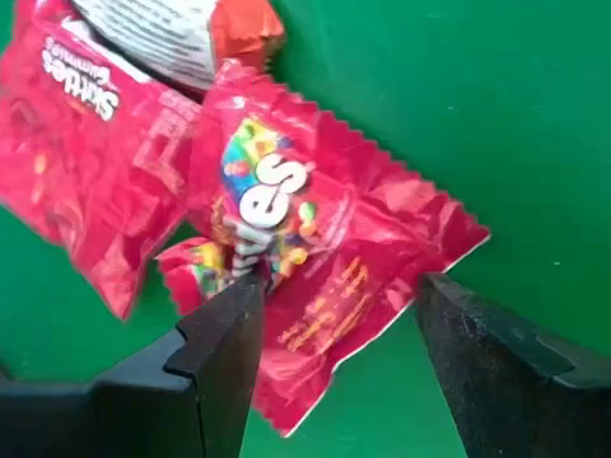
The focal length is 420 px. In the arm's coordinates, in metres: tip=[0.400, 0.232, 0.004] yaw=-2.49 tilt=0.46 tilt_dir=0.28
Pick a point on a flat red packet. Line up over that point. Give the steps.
Flat red packet: pixel (316, 256)
Going straight down, the gripper lands at: (354, 298)
Offset right in the image ≈ -0.005 m
Offset up in the image ≈ 0.014 m
Image right, in the arm's axes = (cos(yaw), sin(yaw)) = (cos(-2.49), sin(-2.49)) = (-0.795, -0.606)
Image up, in the arm's axes = (-sin(yaw), cos(yaw)) = (0.606, -0.795)
Move = offset right * image right + offset up * image up = -0.005 * (-0.795, -0.606) + 0.014 * (0.606, -0.795) = (0.012, -0.008) m
Goal = tip + move = (0.400, 0.232) + (0.012, -0.008) = (0.412, 0.224) m
Length of the move = sqrt(0.012^2 + (-0.008)^2) = 0.014 m
Already lined up (within 0.02 m)? 0.014 < 0.02, so yes
